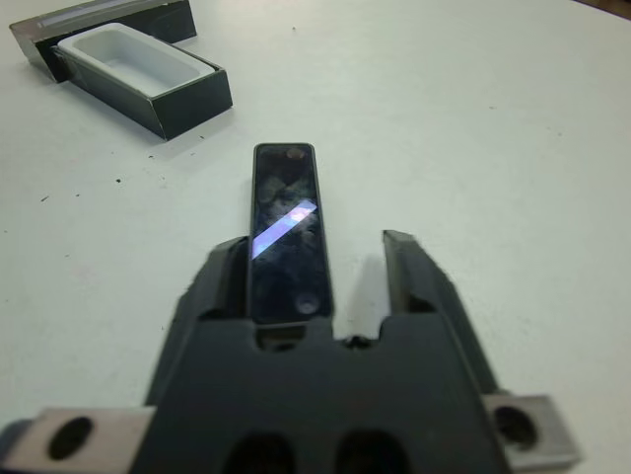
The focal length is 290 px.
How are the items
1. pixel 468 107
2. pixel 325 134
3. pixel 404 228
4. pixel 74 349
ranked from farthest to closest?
pixel 468 107
pixel 325 134
pixel 404 228
pixel 74 349

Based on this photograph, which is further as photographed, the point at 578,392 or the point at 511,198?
the point at 511,198

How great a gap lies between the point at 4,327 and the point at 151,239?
0.056 m

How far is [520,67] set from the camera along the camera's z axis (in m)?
0.232

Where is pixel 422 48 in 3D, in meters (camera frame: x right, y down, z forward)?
(0.080, -0.168, 0.240)

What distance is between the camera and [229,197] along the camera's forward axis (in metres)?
0.137

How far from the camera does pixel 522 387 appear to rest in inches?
3.82

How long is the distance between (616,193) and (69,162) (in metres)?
0.287

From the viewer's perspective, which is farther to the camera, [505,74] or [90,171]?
[505,74]

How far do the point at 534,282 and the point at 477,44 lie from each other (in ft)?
0.785

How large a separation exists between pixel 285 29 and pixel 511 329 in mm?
279

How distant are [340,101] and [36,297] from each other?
18.2 centimetres

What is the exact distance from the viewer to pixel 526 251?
0.129 metres

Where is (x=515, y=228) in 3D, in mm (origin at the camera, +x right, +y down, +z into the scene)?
(88, -11, 136)

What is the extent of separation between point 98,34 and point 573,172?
299 mm

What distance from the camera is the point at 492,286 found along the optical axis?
0.118 metres

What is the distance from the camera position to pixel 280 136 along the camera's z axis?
16.4 cm

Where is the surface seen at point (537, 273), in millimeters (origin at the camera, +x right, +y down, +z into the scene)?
(89, 8, 123)

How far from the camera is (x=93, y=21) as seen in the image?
0.187m

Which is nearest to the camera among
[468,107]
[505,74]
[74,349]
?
[74,349]

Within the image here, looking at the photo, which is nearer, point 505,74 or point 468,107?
point 468,107

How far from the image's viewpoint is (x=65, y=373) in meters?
0.091

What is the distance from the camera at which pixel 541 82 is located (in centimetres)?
22.1
